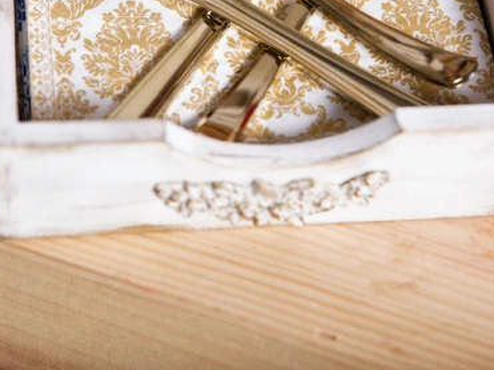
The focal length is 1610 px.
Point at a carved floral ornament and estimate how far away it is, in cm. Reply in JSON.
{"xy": [268, 197], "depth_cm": 54.0}
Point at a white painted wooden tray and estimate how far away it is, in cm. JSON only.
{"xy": [289, 171], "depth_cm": 52.7}
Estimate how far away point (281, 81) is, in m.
0.563
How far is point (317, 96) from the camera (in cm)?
56.0
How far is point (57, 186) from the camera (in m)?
0.528
